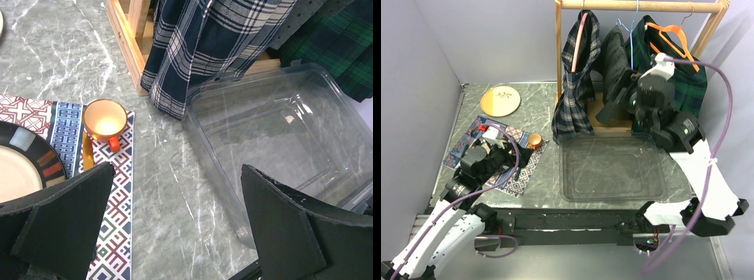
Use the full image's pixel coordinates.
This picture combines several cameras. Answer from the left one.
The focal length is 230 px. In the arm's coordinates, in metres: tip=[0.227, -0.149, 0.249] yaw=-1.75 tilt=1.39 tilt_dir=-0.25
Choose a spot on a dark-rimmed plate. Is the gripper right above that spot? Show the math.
Dark-rimmed plate: at (23, 163)
Where the gripper would land: (127, 221)
Gap right in the picture ≈ -0.155 m
Gap up in the picture ≈ 0.064 m
Picture right, in the arm's axes = (cos(yaw), sin(yaw)) = (cos(-1.75), sin(-1.75)) = (-0.178, -0.984)
Picture up, in the arm's axes = (-sin(yaw), cos(yaw)) = (0.984, -0.178)
Move = gap right × picture right + gap up × picture up = -0.155 × (-0.178, -0.984) + 0.064 × (0.984, -0.178) = (0.091, 0.141) m
New position = tip + move = (0.227, -0.149) + (0.091, 0.141) = (0.318, -0.008) m
Distance to move = √(0.091² + 0.141²) = 0.168 m
Lined up (within 0.02 m)? 0.168 ≥ 0.02, so no
